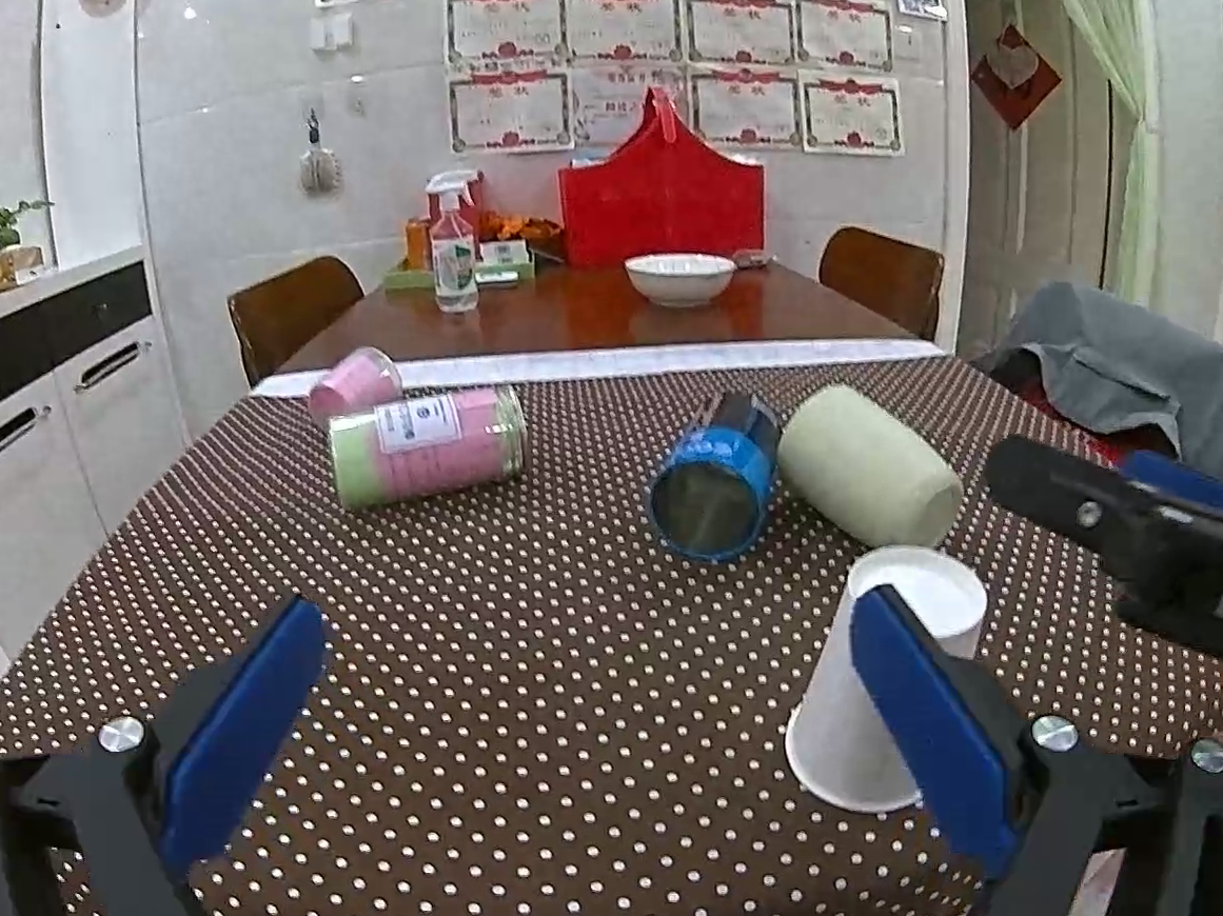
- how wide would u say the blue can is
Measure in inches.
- I'd estimate 2.5 inches.
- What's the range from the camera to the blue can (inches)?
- About 14.2 inches from the camera.
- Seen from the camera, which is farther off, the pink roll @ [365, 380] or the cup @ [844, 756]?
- Probably the pink roll.
